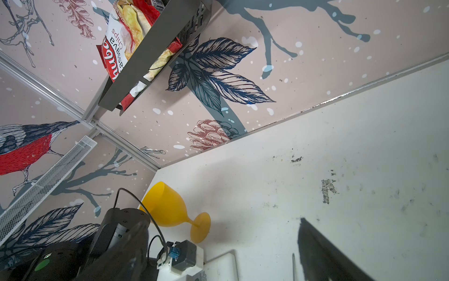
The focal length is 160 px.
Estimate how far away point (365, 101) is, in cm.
35.3
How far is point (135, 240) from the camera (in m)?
0.08
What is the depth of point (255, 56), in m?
0.42
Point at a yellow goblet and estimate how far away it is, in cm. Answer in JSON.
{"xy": [162, 201], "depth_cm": 33.7}
